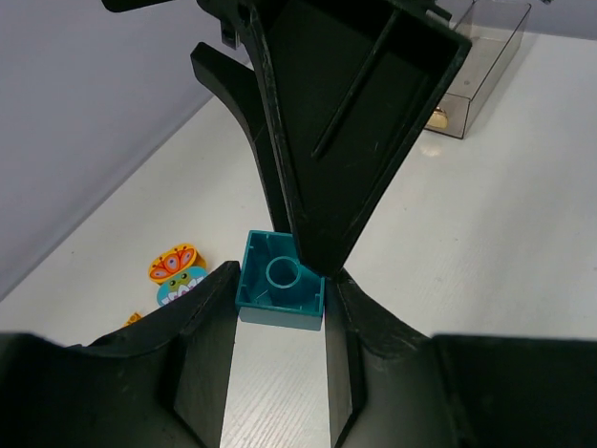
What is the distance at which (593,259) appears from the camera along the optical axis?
0.37 metres

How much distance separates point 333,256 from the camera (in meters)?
0.11

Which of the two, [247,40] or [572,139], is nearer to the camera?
[247,40]

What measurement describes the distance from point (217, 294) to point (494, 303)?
0.34m

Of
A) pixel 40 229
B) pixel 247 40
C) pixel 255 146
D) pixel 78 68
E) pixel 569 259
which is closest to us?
pixel 247 40

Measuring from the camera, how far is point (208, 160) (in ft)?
1.88

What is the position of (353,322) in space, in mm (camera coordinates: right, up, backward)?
(13, -23, -88)

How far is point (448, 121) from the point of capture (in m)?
0.48

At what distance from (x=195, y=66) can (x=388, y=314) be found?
5.94 inches

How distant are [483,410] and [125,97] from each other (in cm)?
65.1

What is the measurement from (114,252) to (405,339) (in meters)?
0.52

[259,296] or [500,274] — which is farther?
[500,274]

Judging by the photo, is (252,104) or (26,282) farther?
(26,282)

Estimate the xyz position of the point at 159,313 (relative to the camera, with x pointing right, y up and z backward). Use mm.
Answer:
(-35, -22, -92)

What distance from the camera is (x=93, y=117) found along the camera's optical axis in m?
0.55

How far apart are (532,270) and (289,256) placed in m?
0.34

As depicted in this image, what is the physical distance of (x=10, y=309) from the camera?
0.49 meters

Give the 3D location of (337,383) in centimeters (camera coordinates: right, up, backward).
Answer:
(1.0, -4.2, -9.7)

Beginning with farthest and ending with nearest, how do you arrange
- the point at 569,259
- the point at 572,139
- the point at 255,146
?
the point at 572,139, the point at 569,259, the point at 255,146

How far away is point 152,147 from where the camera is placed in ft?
2.10

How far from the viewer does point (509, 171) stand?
45.1cm

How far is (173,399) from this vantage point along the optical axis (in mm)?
68

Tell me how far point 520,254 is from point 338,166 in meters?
0.36
